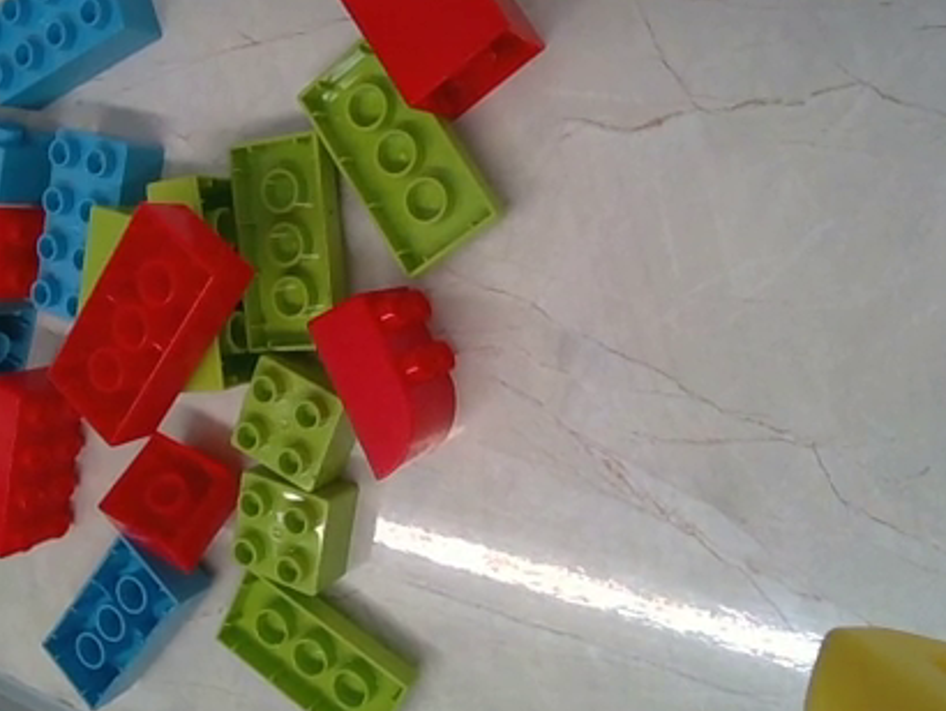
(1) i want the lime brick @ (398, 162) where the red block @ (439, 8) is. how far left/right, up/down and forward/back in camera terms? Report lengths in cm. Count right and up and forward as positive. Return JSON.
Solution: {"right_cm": 0.8, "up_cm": 3.2, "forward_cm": -3.4}
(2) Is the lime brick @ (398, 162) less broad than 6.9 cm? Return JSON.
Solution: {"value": true}
